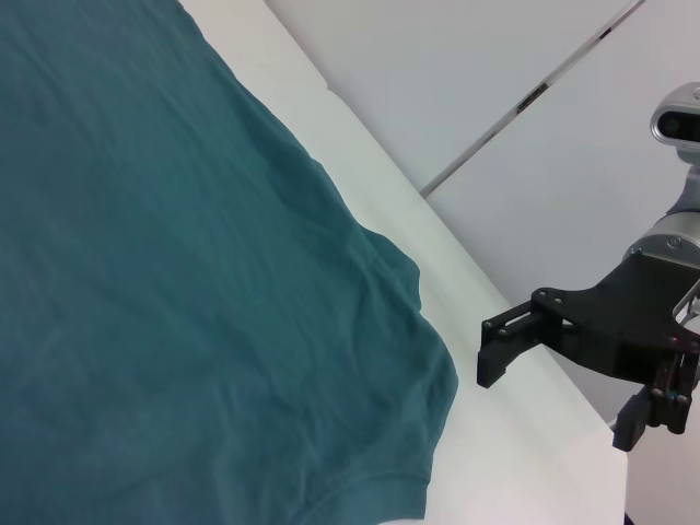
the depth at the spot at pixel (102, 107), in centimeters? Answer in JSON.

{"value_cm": 41.3}

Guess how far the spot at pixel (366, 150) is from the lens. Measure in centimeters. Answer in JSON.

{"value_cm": 81.2}

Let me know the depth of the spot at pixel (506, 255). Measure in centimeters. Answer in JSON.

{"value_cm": 83.6}

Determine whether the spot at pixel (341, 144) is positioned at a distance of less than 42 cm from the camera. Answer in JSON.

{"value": false}

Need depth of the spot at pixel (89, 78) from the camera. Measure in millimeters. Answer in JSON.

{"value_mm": 425}

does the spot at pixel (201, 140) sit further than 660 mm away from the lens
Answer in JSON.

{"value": false}

